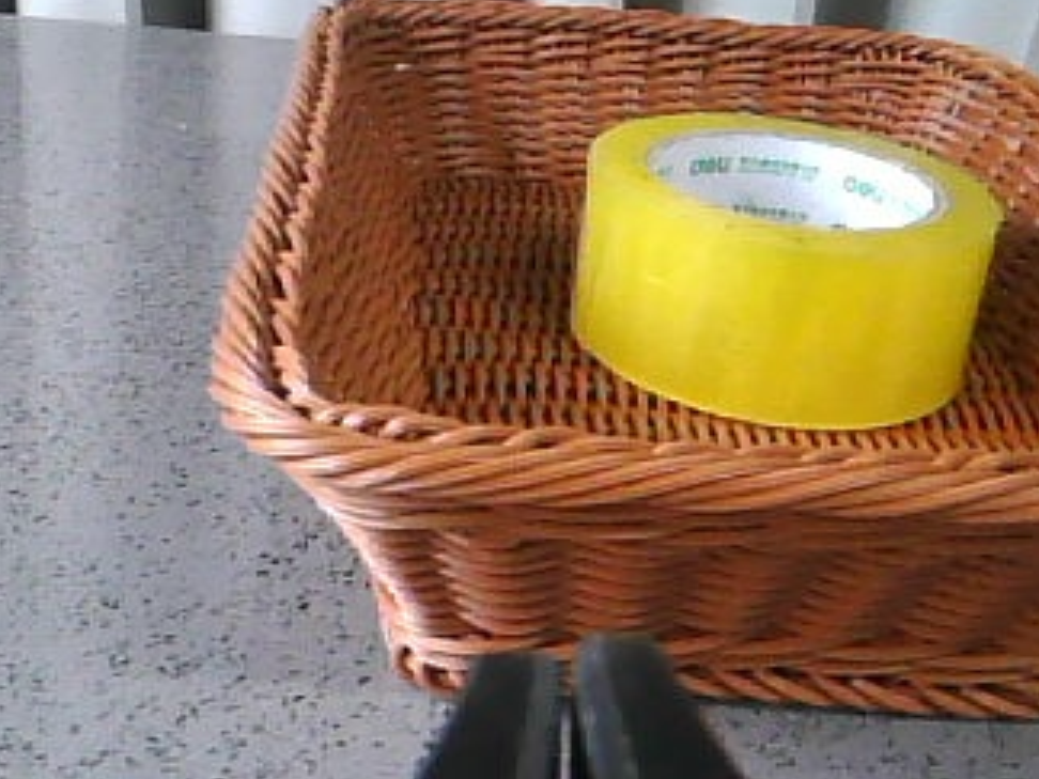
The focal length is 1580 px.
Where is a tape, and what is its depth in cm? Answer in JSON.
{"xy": [777, 270], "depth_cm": 38.5}
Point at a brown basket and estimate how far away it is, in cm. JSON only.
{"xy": [976, 575], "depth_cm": 29.2}
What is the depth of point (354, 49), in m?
0.51
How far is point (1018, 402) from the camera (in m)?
0.45
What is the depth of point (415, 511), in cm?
26.7
